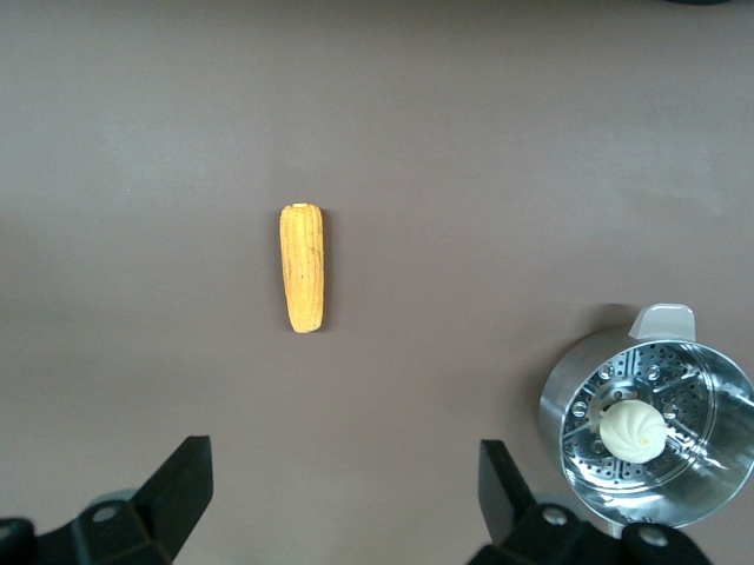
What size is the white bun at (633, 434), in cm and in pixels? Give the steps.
True size ≈ 7.9 cm
Endpoints: (633, 400), (633, 464)
Size in the image = 464 - 400 = 64 px
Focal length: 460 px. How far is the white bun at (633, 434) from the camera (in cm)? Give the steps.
Distance from the camera = focal length · true size / size in the image = 460 · 7.9 / 64 = 56.8 cm
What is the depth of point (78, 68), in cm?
54.3
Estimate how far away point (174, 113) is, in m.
0.55
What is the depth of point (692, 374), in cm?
58.4
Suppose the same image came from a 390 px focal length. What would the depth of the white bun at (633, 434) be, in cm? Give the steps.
Distance from the camera = focal length · true size / size in the image = 390 · 7.9 / 64 = 48.1 cm
